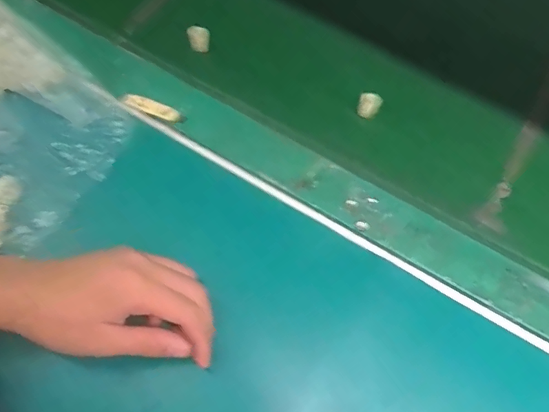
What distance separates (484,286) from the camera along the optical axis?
1.440 feet

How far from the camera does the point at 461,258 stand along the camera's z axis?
446 mm

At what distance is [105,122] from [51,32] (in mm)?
98

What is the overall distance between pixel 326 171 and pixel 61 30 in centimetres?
26.8

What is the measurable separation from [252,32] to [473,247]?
425mm

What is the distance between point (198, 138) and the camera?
486 millimetres

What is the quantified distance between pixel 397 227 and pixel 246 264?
0.458ft

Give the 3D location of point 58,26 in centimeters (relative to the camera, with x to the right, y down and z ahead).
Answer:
(-19.1, -15.9, 45.7)

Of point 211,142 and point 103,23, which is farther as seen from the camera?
point 103,23

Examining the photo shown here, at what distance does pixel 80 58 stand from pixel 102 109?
9.9 cm

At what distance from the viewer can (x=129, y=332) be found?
1.200ft

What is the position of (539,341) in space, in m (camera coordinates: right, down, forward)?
(0.221, 0.113, 0.425)

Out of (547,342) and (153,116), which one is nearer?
(547,342)

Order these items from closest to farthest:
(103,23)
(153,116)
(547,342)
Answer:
(547,342), (153,116), (103,23)

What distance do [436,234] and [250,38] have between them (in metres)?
0.407

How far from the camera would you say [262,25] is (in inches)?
27.77

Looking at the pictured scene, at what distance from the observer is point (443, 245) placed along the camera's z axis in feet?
1.477

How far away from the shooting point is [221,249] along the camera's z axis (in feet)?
1.437

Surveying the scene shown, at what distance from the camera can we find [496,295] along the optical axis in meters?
0.437

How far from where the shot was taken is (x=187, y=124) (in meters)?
0.479

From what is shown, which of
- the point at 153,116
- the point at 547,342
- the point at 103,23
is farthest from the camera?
the point at 103,23

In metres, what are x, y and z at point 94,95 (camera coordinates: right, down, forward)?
(-0.151, -0.093, 0.433)
